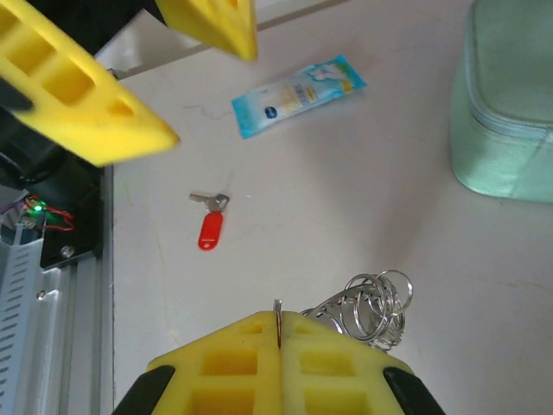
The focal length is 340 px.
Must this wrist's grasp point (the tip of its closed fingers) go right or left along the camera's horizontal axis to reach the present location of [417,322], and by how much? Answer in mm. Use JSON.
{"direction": "right", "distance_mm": 116}

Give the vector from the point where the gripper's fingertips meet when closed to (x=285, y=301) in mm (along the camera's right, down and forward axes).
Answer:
(8, 52, 215)

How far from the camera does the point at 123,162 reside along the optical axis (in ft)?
1.535

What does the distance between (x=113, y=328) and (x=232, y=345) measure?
306mm

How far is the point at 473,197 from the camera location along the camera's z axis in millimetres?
333

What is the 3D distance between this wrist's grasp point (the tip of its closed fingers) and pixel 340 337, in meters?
0.023

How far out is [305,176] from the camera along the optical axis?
15.36 inches

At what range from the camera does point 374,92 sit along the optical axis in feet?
1.487

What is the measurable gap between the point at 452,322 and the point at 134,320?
0.284m

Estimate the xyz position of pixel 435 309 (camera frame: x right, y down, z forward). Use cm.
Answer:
(13.3, 8.5, 28.0)

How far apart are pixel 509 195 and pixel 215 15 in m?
0.320

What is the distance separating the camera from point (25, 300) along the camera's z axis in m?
0.362

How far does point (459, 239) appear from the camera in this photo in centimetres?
31.1

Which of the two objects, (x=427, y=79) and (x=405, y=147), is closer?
(x=405, y=147)

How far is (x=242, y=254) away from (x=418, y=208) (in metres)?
0.183

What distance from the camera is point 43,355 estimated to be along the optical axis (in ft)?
1.053

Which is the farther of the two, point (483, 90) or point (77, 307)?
point (77, 307)

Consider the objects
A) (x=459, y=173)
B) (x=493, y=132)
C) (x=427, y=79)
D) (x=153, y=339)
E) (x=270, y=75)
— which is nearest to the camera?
(x=493, y=132)

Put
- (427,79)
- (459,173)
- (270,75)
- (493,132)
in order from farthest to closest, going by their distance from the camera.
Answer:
(270,75) > (427,79) > (459,173) > (493,132)

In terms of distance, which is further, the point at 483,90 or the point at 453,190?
the point at 453,190

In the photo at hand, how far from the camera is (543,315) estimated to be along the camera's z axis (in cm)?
26.2

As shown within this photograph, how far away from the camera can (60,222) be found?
40.1 centimetres

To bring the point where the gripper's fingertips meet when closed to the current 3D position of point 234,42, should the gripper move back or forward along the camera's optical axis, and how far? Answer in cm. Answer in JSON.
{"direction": "forward", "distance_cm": 2.3}

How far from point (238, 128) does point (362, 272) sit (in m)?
0.260

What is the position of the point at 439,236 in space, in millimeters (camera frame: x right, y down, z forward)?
(154, 27, 316)

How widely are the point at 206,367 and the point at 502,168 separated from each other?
32.2 centimetres

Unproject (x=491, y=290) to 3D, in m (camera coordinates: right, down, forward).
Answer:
(0.180, 0.069, 0.280)
